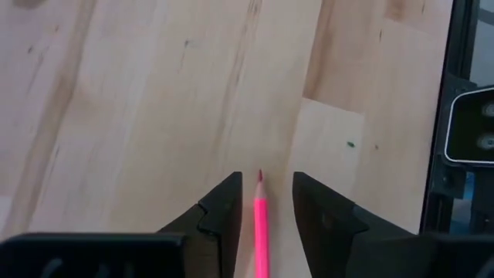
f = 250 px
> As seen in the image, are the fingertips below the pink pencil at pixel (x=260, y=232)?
nope
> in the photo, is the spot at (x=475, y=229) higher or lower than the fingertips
lower
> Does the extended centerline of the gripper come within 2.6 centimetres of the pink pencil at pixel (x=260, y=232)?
nope
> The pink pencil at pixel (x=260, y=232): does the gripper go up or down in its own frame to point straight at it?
down
